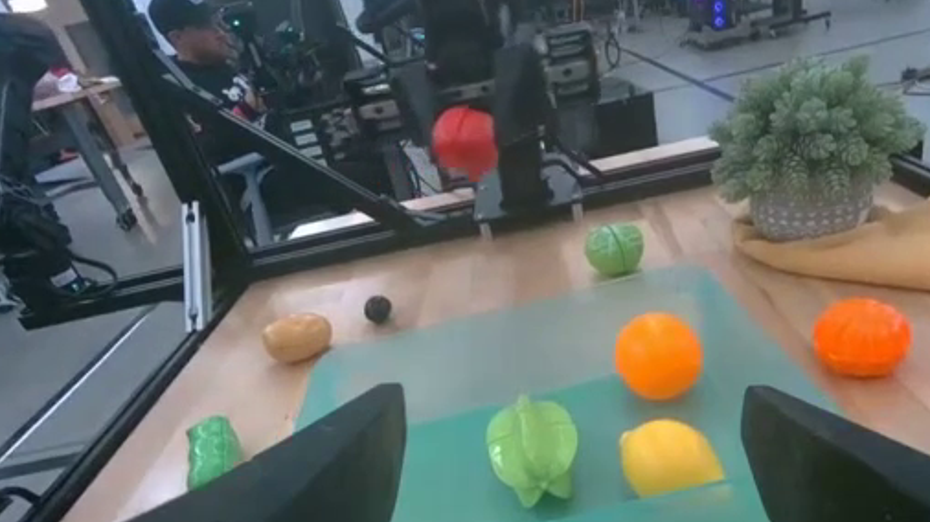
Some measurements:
Query: need to line up on the yellow lemon, how much each way
Use centimeters.
Result: right by 5.9 / down by 11.0
Query: If the end effector travels 50 centimeters straight along where it's pointed, does it stop short of the tan cloth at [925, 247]? Write 1 for yes and 0 for no.
Result: 0
Query: State the lateral offset of the tan cloth with respect to the gripper tips. Use centimeters.
Result: right by 27.4
Query: I'd like the distance from the camera to the yellow lemon. Use centimeters. Just the number.
Result: 29.1
